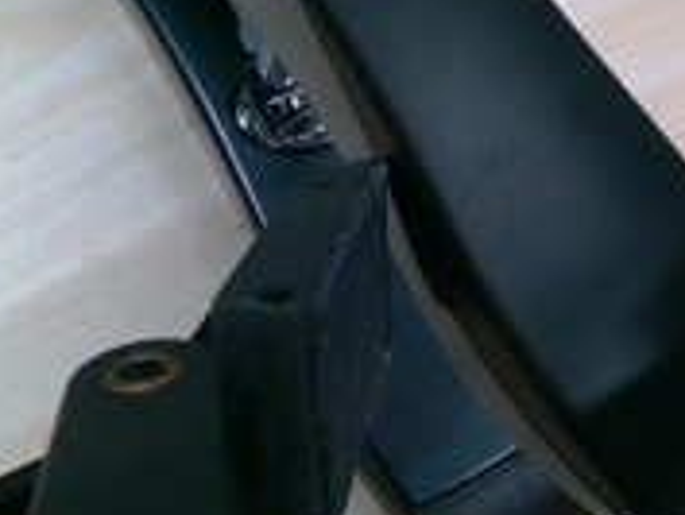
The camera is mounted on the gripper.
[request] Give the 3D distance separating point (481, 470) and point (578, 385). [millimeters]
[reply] About 83mm.
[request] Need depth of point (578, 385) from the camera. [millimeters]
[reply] About 89mm.
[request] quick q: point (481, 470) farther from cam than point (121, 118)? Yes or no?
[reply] No.
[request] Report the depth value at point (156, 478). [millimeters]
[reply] About 66mm.
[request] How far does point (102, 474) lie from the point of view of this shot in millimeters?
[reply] About 68mm.
